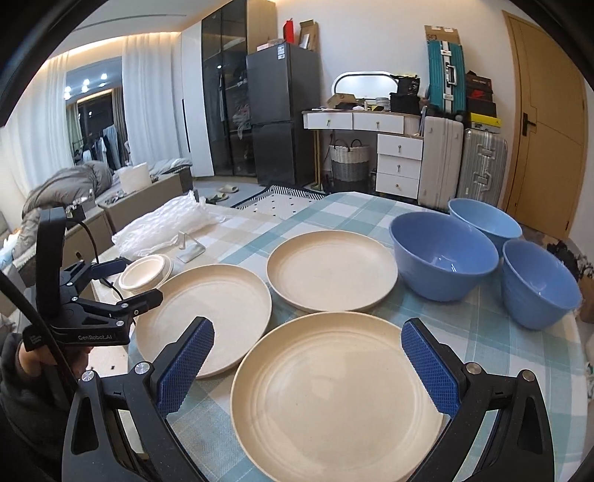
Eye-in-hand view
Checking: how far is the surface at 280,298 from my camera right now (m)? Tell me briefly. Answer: 0.30 metres from the camera.
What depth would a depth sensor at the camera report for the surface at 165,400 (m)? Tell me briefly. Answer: Around 0.05 metres.
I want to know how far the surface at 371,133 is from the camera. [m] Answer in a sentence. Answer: It's 1.63 metres away.
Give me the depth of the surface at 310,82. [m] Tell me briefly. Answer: Approximately 1.60 metres.
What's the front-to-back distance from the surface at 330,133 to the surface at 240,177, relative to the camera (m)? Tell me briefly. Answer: 0.63 metres farther.
